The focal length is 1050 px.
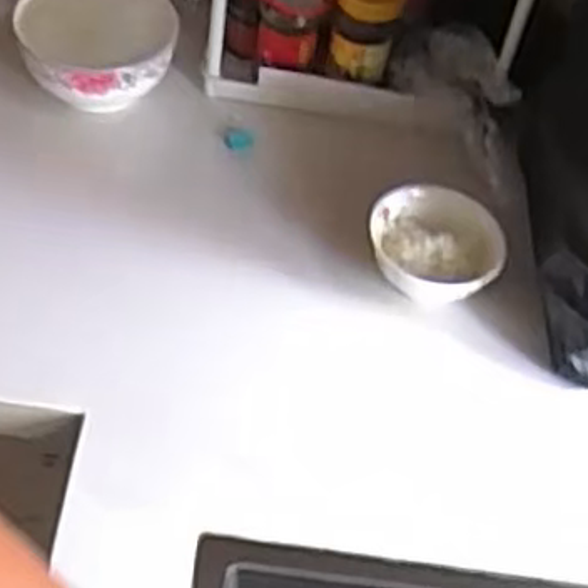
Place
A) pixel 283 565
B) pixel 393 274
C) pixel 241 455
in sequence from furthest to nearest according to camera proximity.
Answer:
pixel 241 455, pixel 393 274, pixel 283 565

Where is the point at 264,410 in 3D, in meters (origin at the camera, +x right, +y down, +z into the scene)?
(-0.028, 0.110, 0.998)

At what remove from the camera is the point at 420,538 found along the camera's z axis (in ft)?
3.250

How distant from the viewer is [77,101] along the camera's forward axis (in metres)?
1.012

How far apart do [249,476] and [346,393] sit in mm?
123

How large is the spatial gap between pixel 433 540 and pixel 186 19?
582mm

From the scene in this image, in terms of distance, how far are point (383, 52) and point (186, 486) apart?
0.461 metres

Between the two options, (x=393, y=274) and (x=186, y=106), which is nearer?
(x=393, y=274)

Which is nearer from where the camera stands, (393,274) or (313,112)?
(393,274)

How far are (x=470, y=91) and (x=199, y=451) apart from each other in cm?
43.2

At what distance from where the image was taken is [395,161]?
3.386ft

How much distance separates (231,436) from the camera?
100.8 centimetres

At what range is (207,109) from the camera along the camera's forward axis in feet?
3.431

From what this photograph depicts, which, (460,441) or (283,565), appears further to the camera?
(460,441)

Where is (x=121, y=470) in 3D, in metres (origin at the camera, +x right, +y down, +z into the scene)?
(-0.168, 0.171, 1.020)

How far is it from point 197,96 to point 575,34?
0.364 metres

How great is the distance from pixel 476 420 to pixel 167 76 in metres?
0.448

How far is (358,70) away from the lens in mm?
1032

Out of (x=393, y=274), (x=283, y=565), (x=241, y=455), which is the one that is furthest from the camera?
(x=241, y=455)

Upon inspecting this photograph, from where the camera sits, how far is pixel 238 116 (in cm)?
105.7

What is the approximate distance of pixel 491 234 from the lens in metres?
0.915

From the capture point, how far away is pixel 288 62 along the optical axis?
106.4cm

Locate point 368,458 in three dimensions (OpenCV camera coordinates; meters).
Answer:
(0.069, 0.153, 0.992)
